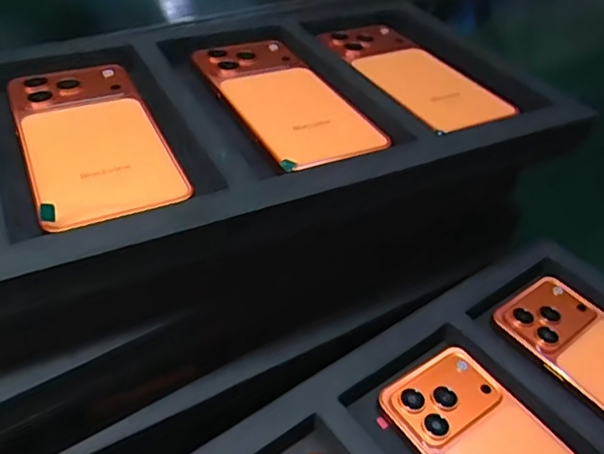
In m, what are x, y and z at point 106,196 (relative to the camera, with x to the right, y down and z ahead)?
(-0.100, -0.015, 0.283)

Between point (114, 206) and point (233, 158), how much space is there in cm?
6.6

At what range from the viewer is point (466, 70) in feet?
1.342

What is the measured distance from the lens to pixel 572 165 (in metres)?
0.358

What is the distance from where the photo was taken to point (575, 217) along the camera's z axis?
0.394m

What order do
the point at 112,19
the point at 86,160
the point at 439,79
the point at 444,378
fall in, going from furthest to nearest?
the point at 112,19, the point at 439,79, the point at 444,378, the point at 86,160

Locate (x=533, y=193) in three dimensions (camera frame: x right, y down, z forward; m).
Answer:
(0.174, -0.025, 0.418)

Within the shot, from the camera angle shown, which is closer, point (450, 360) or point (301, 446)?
point (301, 446)

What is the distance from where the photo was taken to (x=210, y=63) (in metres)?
0.396

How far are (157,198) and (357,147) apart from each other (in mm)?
119

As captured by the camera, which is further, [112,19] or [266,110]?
[112,19]

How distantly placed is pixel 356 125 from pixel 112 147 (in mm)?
147

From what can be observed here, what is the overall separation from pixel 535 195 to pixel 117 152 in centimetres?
29.8

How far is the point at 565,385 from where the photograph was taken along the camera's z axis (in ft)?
1.202

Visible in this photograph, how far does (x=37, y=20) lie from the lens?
1356 mm

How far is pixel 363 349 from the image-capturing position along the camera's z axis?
0.361 meters

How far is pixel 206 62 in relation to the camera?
398 millimetres

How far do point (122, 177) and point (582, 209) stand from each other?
0.973 ft

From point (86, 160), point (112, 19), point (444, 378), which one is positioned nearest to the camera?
point (86, 160)

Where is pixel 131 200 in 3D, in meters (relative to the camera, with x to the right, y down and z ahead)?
(-0.087, -0.013, 0.282)

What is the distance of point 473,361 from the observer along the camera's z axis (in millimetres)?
368

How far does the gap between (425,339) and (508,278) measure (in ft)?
0.288
